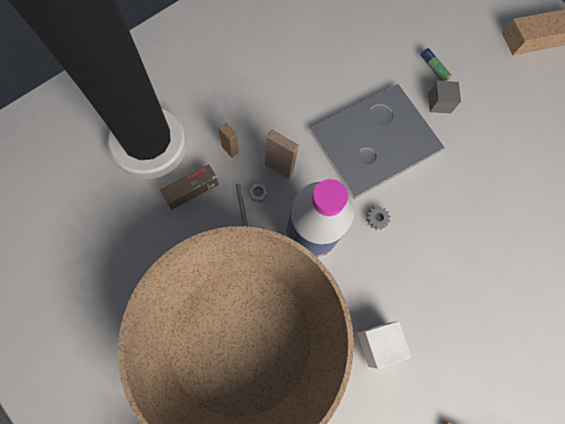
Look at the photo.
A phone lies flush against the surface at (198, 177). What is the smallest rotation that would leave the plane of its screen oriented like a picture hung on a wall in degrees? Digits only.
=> 90
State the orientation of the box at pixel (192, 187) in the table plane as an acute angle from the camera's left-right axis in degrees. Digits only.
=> 32
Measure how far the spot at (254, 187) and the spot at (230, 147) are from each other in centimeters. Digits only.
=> 5
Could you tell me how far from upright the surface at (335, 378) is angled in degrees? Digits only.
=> 8
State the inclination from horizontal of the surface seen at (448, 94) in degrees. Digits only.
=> 0
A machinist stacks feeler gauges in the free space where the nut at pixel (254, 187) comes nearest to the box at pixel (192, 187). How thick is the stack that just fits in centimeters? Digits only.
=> 4
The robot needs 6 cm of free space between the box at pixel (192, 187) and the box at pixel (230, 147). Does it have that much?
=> no
